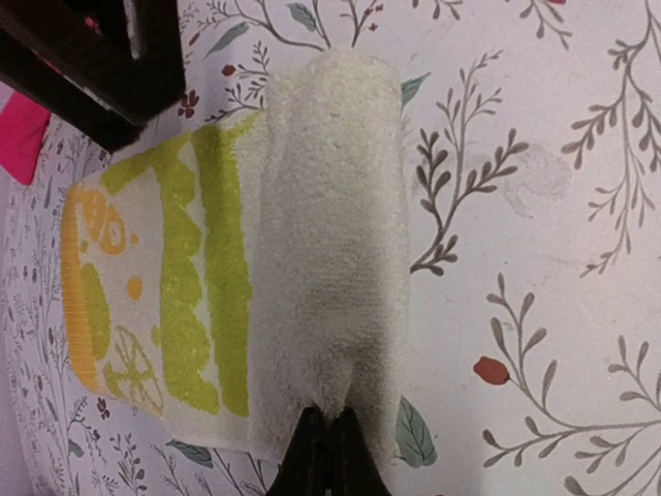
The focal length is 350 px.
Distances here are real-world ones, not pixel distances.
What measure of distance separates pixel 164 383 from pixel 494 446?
13.3 centimetres

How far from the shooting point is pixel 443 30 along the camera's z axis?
10.8cm

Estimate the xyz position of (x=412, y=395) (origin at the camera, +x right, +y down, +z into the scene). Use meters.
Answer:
(0.027, 0.048, 0.102)

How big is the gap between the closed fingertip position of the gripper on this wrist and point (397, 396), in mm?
24

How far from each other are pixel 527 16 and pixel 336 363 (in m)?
0.135

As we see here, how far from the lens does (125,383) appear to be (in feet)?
0.503

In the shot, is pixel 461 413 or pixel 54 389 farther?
pixel 54 389

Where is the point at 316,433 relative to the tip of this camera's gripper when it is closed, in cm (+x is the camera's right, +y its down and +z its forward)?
(-0.3, -0.5, -1.6)

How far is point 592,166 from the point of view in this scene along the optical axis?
8.3 cm

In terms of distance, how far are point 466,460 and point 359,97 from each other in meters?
0.122

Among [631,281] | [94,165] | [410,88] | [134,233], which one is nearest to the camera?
[631,281]

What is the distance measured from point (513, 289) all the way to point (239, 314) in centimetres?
9.3

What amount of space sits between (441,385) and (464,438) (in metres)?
0.019

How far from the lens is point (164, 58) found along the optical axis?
0.069 metres

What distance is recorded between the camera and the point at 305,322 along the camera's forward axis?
0.340ft

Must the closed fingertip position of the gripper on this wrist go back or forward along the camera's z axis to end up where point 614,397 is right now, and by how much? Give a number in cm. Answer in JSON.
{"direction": "back", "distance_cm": 2.1}

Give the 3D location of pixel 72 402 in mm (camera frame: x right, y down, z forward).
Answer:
(-200, 125, 206)

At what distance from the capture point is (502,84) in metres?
0.098

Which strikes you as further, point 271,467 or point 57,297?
point 57,297

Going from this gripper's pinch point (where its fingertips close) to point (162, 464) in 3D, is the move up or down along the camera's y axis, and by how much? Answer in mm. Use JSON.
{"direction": "down", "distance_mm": 69}

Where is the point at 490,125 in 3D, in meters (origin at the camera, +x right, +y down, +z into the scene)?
(0.051, -0.037, 0.099)

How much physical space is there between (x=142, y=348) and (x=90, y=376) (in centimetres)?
6.0

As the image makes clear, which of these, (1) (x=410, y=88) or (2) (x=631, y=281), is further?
(1) (x=410, y=88)

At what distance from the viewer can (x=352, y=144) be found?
105mm

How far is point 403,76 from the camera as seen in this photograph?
0.114 meters

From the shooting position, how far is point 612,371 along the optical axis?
0.074m

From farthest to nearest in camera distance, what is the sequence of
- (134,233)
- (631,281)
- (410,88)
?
(134,233)
(410,88)
(631,281)
